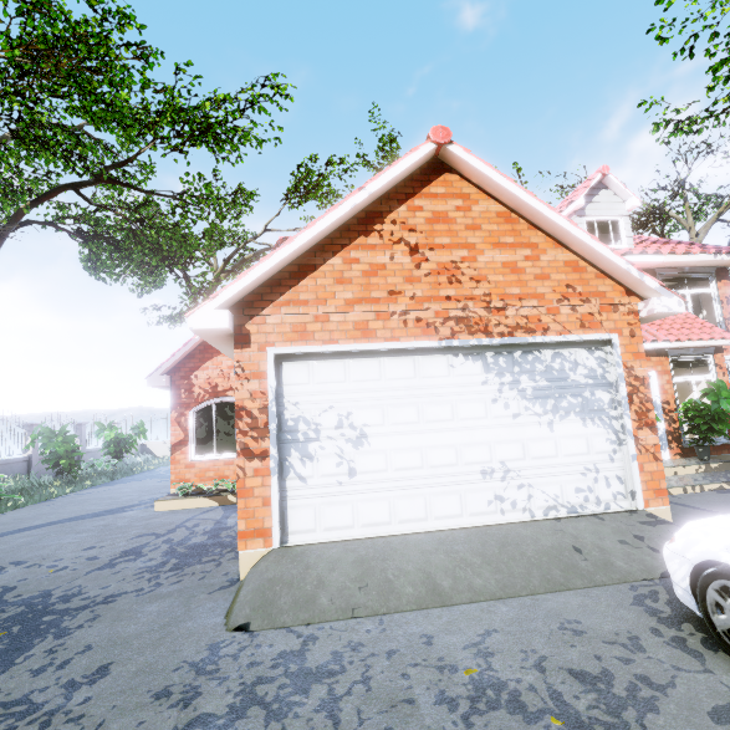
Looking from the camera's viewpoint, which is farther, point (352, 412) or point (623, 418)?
point (623, 418)

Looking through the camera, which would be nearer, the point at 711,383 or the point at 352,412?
the point at 352,412

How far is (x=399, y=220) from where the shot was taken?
19.1 ft

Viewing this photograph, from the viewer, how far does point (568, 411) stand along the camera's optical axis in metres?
5.85

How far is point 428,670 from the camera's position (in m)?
2.98

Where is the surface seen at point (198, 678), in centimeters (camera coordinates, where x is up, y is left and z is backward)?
(-240, 128, -308)

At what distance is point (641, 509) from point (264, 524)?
5.22m

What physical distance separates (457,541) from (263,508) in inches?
97.6

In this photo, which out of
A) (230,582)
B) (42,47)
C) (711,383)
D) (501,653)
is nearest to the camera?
(501,653)

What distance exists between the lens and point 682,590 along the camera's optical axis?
3.29 meters

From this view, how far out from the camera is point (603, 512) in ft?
18.3

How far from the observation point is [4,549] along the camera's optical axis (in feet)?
23.4

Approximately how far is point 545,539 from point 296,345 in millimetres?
4028

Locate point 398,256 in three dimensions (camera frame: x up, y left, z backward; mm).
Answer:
(1575, -489, -5756)

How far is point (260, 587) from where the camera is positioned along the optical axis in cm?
428

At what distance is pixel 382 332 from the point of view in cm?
558

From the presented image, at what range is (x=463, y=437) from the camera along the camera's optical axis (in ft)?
18.4

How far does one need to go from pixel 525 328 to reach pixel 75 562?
7.62m

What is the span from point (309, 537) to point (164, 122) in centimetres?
1017

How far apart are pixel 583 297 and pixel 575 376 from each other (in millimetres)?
1201

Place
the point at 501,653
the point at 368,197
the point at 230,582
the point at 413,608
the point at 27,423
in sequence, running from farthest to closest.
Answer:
the point at 27,423 > the point at 368,197 > the point at 230,582 > the point at 413,608 > the point at 501,653

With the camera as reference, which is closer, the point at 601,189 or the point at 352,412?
the point at 352,412

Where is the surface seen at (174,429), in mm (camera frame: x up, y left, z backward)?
(-1728, 5110, -10753)
